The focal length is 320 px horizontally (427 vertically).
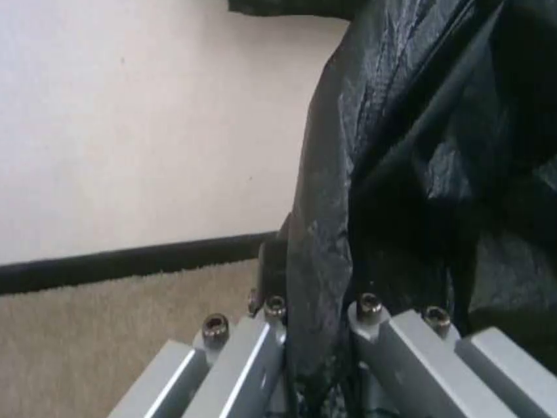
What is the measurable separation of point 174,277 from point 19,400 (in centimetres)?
26.5

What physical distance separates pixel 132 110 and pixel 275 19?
22.4 cm

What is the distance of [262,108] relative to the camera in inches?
20.27

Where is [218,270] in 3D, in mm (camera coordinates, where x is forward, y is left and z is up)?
(668, 126, -96)

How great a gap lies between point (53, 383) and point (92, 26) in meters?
0.40

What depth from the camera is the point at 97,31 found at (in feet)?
1.25

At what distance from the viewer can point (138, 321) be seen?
573 millimetres

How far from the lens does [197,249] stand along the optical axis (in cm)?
64.3

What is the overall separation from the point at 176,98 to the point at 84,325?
34.0cm

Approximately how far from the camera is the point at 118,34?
0.39 metres

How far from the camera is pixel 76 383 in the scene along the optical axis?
0.50 metres

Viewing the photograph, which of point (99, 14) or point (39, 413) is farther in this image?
point (39, 413)

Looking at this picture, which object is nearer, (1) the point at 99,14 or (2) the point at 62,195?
(1) the point at 99,14

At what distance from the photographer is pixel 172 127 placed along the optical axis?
1.594 ft

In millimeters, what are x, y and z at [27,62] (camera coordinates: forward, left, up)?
(377, 298, 130)

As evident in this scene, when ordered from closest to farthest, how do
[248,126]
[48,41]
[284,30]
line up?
1. [48,41]
2. [284,30]
3. [248,126]

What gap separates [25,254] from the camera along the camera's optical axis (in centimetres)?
53.3

